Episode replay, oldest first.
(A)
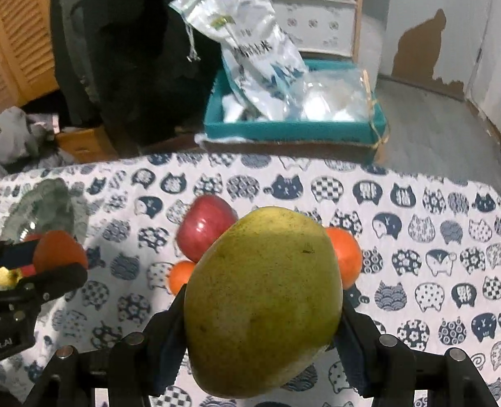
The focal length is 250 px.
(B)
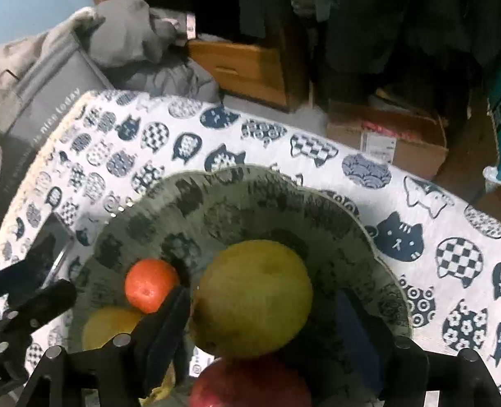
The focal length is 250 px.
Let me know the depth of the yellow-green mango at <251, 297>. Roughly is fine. Around 4 inches.
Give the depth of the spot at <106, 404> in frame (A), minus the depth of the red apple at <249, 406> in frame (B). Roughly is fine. 3 inches.
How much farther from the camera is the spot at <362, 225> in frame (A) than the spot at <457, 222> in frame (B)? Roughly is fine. 6 inches.
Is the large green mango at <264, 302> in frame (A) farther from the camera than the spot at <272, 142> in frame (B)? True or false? False.
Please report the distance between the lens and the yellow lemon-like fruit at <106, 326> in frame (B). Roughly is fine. Around 6 inches.
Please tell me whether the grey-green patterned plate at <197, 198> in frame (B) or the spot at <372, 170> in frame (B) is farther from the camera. The grey-green patterned plate at <197, 198> in frame (B).
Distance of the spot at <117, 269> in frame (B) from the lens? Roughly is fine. Around 8 inches.
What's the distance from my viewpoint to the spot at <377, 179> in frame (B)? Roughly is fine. Around 7 inches.
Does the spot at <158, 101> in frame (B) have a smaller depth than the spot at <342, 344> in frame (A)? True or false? False.
